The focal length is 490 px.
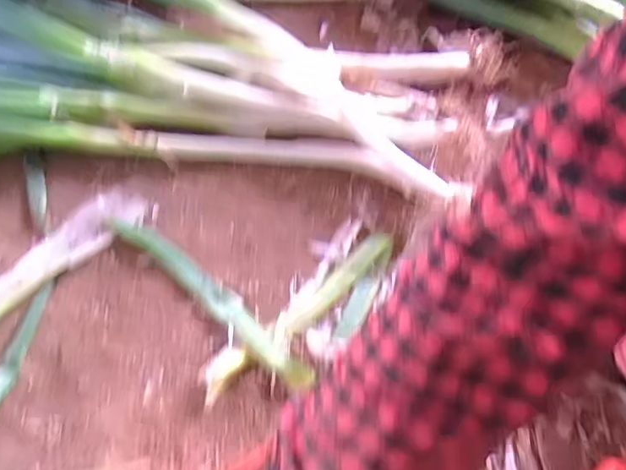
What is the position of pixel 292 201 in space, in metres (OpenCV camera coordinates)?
(-0.022, -0.036, 0.529)

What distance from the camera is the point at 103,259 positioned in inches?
19.22

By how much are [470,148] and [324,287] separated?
0.207 meters

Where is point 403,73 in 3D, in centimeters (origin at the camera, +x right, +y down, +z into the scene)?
(10.7, -19.1, 58.0)

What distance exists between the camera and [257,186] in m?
0.532

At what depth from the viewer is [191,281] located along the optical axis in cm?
47.7

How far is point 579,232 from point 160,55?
0.499 metres

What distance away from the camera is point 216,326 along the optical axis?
462mm

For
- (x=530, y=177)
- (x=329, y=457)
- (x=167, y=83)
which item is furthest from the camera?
(x=167, y=83)

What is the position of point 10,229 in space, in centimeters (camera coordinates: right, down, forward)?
(-30.9, -0.6, 50.4)

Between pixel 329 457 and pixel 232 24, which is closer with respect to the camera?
pixel 329 457

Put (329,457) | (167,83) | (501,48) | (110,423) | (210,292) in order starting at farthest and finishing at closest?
(501,48) → (167,83) → (210,292) → (110,423) → (329,457)

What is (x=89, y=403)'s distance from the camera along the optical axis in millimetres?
432

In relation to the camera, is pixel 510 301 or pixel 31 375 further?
pixel 31 375

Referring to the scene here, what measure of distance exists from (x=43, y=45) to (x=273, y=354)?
0.453 meters

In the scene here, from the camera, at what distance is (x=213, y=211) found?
520mm

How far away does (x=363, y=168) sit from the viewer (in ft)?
1.741

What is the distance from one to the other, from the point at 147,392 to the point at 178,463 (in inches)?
2.63

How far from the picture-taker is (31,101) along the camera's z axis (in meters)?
0.545

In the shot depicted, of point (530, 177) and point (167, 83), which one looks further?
point (167, 83)

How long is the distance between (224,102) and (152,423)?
326mm

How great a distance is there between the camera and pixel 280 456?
25.3cm
